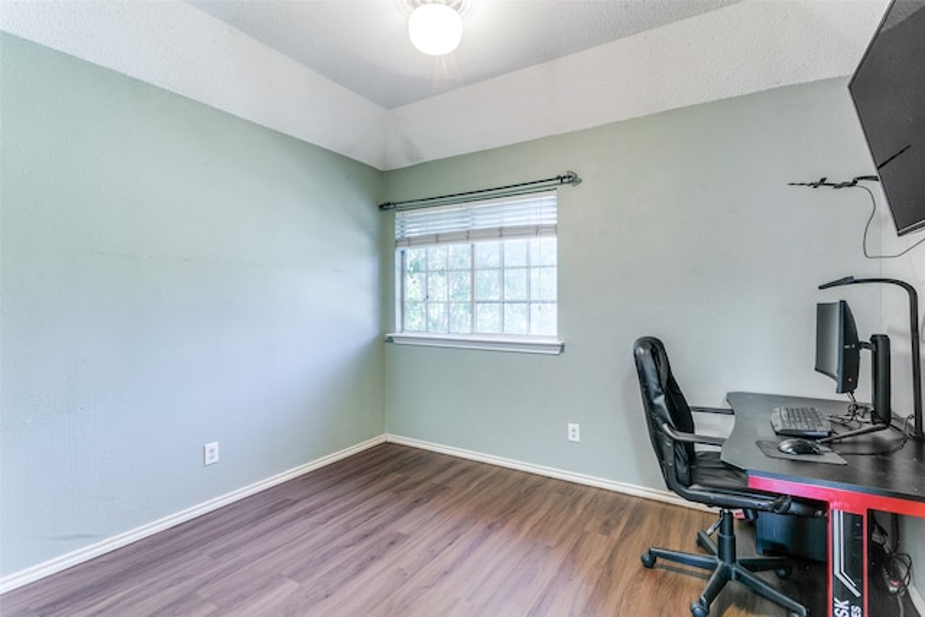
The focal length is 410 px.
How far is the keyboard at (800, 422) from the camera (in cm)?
162.0
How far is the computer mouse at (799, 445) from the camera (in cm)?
136.1
